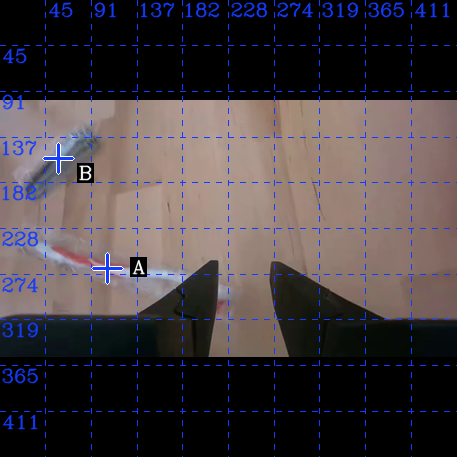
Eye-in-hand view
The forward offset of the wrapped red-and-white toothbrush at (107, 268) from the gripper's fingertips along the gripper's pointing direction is 4.6 centimetres.
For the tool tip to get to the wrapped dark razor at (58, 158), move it 15.3 centimetres left, 4.5 centimetres up and 10.7 centimetres forward.
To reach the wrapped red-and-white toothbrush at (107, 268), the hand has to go left.
